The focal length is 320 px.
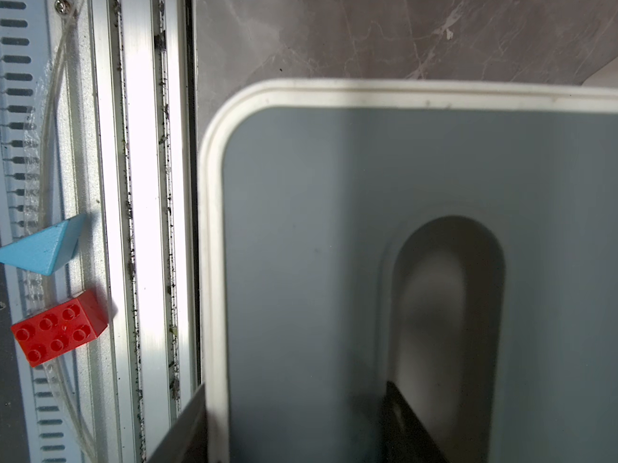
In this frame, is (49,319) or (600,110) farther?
(49,319)

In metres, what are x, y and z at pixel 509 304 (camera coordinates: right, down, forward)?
(0.054, 0.018, 0.089)

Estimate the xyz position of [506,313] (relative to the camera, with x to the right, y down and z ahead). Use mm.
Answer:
(54, 21, 90)

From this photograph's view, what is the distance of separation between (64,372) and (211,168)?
27.8 centimetres

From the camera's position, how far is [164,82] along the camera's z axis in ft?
0.765

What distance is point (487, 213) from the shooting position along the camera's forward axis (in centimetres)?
8.4

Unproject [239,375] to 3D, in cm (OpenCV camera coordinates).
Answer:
(-1.8, 3.4, 8.1)

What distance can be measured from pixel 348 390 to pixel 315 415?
0.011 metres

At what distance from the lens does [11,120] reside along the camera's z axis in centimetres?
21.6

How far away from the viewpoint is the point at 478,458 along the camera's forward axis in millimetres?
97

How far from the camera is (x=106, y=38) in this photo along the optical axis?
21.9cm

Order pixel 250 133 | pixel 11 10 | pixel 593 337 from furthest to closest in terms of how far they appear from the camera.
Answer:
pixel 11 10 → pixel 593 337 → pixel 250 133

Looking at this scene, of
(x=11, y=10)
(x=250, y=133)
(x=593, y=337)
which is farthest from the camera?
(x=11, y=10)

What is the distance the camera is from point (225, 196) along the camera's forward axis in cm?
7.4

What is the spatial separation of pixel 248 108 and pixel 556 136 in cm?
7.8

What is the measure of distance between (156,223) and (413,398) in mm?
219

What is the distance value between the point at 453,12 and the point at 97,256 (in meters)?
0.332

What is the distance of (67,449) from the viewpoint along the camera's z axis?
26.3 cm

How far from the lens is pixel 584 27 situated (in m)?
0.269

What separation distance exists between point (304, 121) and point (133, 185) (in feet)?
0.699

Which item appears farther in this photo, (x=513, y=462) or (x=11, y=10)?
(x=11, y=10)

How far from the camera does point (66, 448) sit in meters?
0.263

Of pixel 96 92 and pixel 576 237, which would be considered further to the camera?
pixel 96 92
